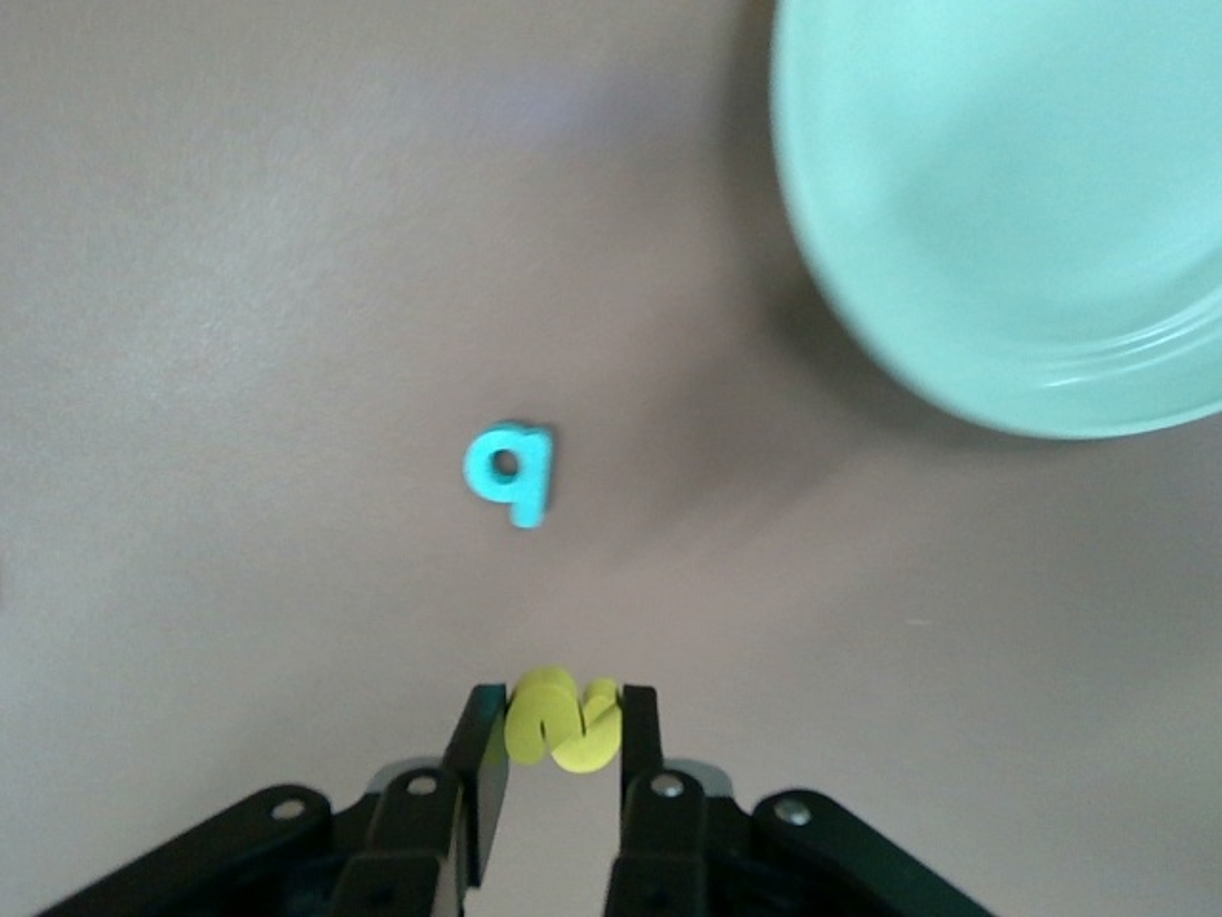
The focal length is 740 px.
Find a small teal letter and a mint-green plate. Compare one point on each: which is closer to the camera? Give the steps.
Small teal letter: at (506, 467), depth ≈ 23.5 cm
Mint-green plate: at (1003, 163), depth ≈ 20.1 cm
Compare the depths: 20.1 < 23.5
Closer to the camera: mint-green plate
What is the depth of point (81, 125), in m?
0.194
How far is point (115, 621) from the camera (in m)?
0.251
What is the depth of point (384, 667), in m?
0.262
